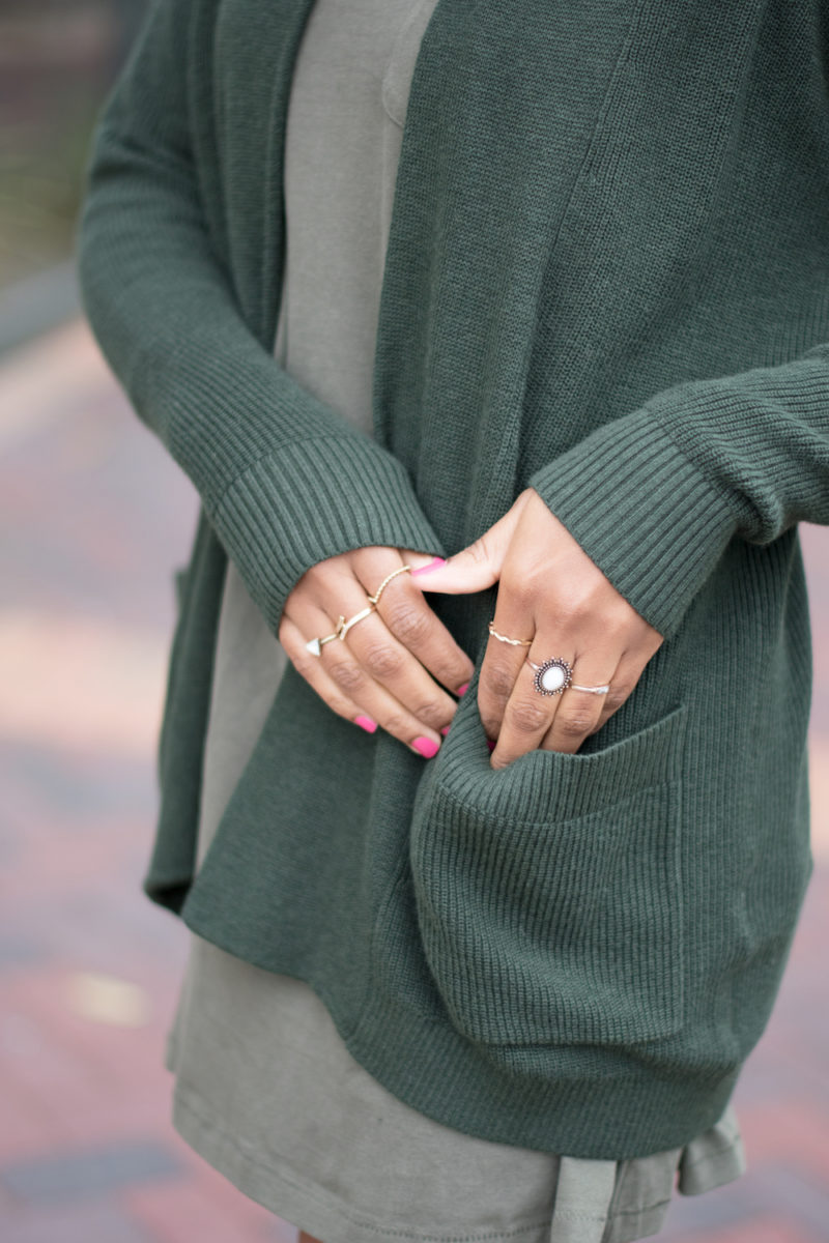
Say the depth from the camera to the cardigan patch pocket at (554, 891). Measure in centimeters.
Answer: Approx. 93.6 cm.
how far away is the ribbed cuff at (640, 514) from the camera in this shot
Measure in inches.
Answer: Approx. 35.3 in.
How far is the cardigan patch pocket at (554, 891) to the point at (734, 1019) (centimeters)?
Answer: Approx. 14.3 cm.
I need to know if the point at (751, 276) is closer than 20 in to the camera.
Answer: No.
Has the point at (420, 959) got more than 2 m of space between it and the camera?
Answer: No.
